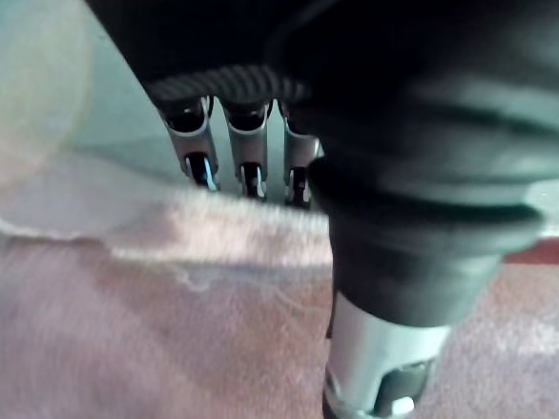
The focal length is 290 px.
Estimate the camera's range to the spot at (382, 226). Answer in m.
The spot at (382, 226) sits about 0.060 m away.
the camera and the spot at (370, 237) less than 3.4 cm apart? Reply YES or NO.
NO
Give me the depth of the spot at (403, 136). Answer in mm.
Approximately 54 mm.
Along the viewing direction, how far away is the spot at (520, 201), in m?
Approximately 0.060 m.
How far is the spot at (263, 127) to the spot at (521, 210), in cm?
Somewhere around 9.6 cm.
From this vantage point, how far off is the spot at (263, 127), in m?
Its depth is about 0.128 m.
